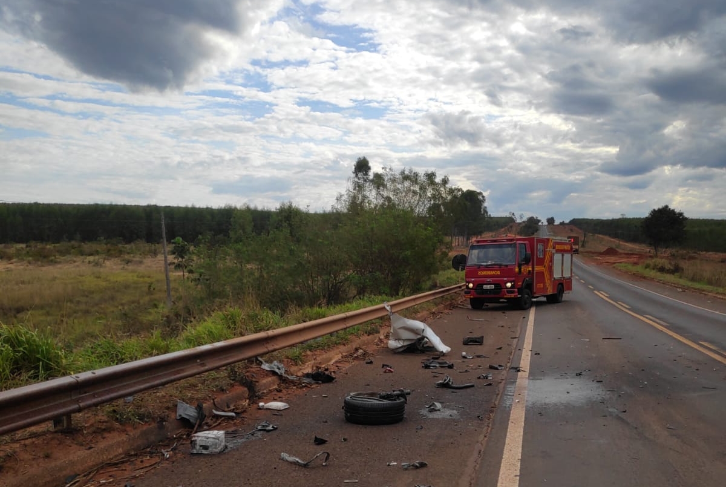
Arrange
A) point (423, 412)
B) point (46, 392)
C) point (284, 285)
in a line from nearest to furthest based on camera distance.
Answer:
point (46, 392), point (423, 412), point (284, 285)

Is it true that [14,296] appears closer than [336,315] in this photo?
No

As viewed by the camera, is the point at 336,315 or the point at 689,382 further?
the point at 336,315

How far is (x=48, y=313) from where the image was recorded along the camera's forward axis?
2430cm

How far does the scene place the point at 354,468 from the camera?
4.52 meters

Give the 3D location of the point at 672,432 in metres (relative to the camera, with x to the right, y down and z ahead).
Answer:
(3.00, 1.83, 5.48)

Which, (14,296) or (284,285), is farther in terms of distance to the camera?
(14,296)

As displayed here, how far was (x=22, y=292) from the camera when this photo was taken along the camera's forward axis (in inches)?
1297

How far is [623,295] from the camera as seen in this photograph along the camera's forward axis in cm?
2742

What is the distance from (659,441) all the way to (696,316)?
578 inches

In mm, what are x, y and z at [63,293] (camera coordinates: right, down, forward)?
(-18158, 3048, 34312)

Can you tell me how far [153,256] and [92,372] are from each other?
70252 mm

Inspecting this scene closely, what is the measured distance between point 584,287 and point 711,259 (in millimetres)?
37609

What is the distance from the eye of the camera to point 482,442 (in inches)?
203

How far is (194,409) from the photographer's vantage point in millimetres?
5582

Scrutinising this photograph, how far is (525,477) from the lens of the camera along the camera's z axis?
4297mm

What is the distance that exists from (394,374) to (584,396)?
8.81 ft

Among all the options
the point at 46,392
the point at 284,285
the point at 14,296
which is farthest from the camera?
the point at 14,296

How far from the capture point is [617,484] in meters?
4.15

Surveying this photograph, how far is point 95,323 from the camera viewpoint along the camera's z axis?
48.9 feet

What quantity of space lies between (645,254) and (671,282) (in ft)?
150

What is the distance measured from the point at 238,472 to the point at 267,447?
2.16ft

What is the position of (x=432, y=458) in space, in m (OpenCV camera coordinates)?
(0.59, 1.80, 4.74)
